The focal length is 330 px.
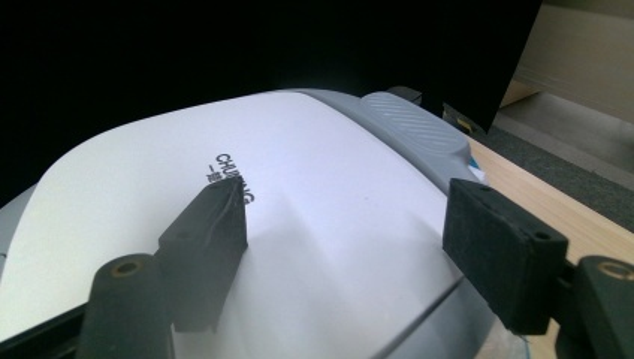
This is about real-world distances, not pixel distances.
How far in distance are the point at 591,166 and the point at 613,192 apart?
0.16 meters

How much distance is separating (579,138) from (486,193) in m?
1.93

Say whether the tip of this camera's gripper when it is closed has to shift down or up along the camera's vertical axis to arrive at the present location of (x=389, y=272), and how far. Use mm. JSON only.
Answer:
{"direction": "down", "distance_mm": 26}

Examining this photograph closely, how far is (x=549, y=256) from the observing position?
0.213 ft

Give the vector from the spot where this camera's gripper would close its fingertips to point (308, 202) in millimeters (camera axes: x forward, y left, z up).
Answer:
(10, 12, -2)

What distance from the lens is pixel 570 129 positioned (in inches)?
63.49

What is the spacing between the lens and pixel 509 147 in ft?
5.11

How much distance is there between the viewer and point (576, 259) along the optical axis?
37.7 centimetres

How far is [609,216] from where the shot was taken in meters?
1.20

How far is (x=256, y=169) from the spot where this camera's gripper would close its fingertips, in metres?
0.05

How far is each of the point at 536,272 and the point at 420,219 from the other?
0.163 feet

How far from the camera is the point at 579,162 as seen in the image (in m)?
1.43

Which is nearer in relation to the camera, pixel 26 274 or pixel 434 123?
pixel 26 274

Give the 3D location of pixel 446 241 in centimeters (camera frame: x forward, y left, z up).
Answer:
(9.6, -3.8, -1.9)

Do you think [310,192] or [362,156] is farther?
[362,156]

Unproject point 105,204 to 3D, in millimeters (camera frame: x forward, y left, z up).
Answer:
(128, 83, -10)

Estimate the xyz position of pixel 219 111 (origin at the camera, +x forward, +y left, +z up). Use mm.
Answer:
(188, 56, 39)

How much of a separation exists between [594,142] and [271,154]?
6.283ft

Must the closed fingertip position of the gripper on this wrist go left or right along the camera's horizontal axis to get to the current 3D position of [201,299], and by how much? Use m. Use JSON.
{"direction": "left", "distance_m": 0.033}

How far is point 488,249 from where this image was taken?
7.8cm

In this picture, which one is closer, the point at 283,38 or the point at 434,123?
the point at 434,123

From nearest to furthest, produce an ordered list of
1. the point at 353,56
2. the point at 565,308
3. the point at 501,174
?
the point at 565,308, the point at 501,174, the point at 353,56

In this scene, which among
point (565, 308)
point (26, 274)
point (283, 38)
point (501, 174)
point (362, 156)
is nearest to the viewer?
point (565, 308)

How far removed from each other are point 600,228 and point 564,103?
1.79 meters

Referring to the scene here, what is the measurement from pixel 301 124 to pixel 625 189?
65.67 inches

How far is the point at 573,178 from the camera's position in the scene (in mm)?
1361

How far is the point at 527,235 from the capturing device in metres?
0.07
